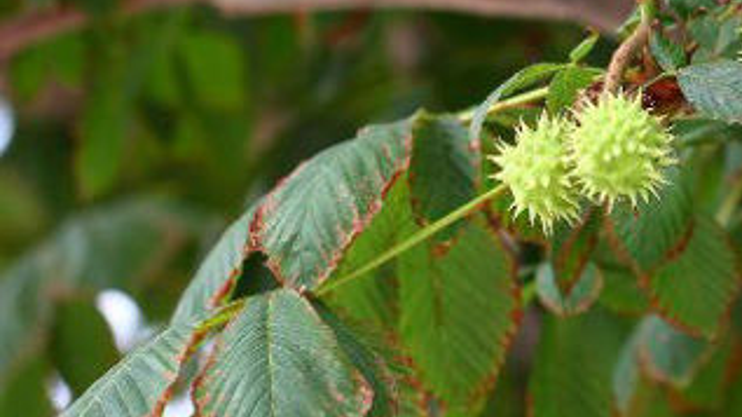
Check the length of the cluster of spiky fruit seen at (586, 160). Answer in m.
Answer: 0.061 m.
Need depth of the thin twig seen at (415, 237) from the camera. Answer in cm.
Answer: 91.9 cm.
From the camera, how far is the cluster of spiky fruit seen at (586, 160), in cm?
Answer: 83.3 cm.
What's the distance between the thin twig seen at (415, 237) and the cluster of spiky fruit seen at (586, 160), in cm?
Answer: 11.2 cm.
